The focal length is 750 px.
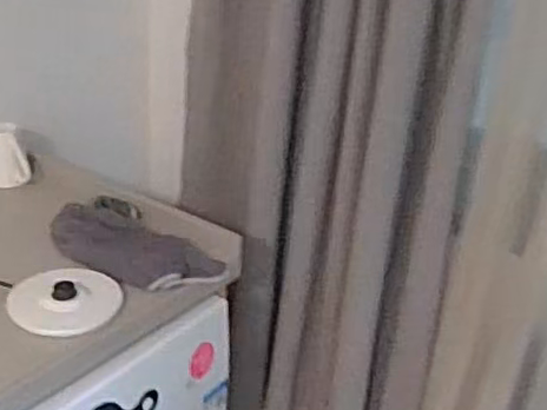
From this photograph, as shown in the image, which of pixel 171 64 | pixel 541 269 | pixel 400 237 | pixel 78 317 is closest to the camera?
pixel 78 317

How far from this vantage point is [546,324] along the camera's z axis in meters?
1.120

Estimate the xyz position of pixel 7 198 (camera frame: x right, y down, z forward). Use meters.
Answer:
(-0.463, -0.012, 1.281)

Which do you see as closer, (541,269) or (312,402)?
(541,269)

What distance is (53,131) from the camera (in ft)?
4.750

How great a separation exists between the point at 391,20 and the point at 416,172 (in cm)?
23.4

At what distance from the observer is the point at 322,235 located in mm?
1314

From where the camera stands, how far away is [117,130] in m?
1.532

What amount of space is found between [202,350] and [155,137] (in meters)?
0.618

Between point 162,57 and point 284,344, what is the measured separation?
633 millimetres

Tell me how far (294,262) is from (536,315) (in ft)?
1.425

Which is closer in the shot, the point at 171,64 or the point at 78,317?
the point at 78,317

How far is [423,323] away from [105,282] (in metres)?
0.565

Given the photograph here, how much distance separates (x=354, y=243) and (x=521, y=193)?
0.279 metres

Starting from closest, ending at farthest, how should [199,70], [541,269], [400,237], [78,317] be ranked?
[78,317] → [541,269] → [400,237] → [199,70]

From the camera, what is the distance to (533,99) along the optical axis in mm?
1091

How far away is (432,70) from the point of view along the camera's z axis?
1.140 meters

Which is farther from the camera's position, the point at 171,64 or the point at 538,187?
the point at 171,64

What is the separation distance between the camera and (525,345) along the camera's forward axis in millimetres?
1141

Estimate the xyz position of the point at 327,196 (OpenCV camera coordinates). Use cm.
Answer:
(9.1, -1.4, 128.6)

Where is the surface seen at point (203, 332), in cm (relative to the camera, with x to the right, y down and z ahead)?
(-10.4, 19.0, 109.9)

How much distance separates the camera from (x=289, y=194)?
1342 millimetres

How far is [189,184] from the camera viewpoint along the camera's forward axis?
1466 millimetres
